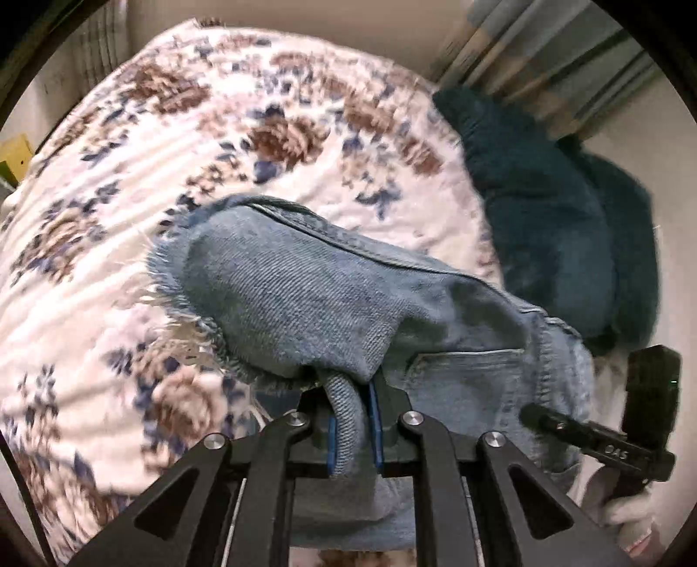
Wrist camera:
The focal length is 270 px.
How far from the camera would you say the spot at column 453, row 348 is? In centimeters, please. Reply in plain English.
The depth at the spot at column 453, row 348 is 16.7 centimetres.
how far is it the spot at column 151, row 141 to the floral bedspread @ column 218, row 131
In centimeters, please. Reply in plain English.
The floral bedspread @ column 218, row 131 lies at a distance from the spot at column 151, row 141 of about 14.3 centimetres.
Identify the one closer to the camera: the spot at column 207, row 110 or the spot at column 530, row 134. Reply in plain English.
For the spot at column 207, row 110 versus the spot at column 530, row 134, closer to the camera is the spot at column 207, row 110.
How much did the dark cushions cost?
Can't tell from a photo.
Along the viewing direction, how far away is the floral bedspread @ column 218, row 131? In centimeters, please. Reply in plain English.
Measured from the camera, the floral bedspread @ column 218, row 131 is 40.5 centimetres away.
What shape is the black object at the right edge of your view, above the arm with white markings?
It is roughly a rectangular block.
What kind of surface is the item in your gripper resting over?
It is over a bed-like surface covered in pale fabric with a flower print.
